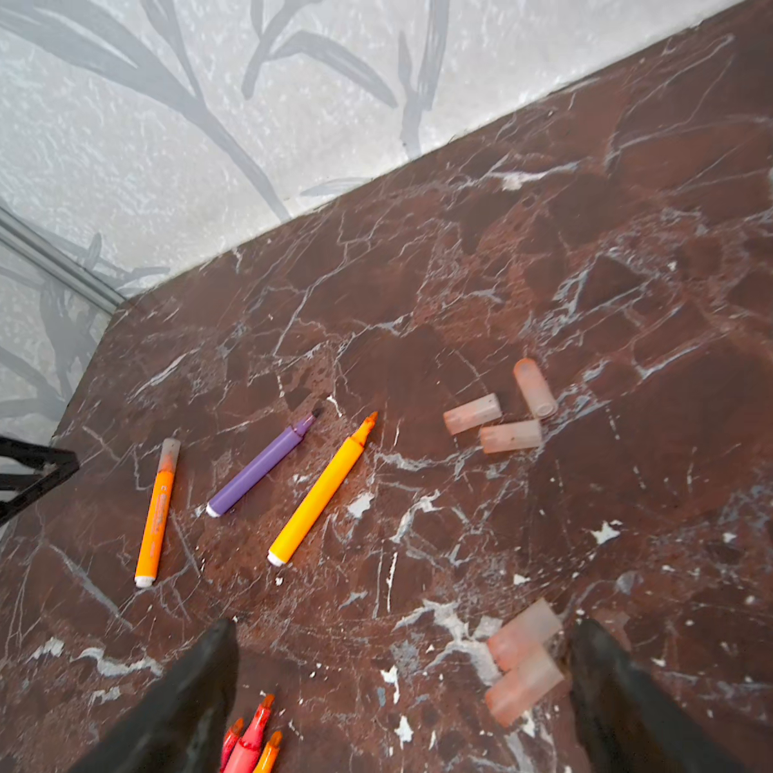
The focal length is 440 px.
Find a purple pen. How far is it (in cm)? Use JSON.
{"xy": [292, 436], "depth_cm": 35.8}
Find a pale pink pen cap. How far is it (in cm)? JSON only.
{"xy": [532, 384], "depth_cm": 27.2}
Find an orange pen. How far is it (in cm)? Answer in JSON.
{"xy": [158, 508], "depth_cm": 40.3}
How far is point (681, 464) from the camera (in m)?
0.223
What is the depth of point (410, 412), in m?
0.324
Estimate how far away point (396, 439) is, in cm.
31.8
